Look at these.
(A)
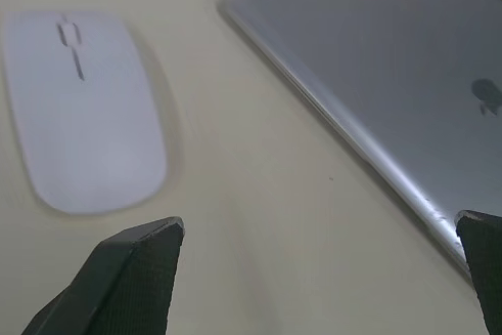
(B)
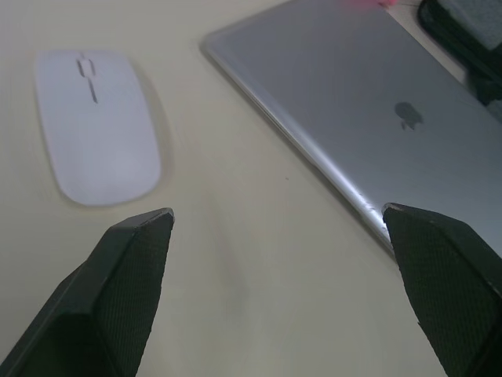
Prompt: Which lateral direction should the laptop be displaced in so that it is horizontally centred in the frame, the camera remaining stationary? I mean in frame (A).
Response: Left

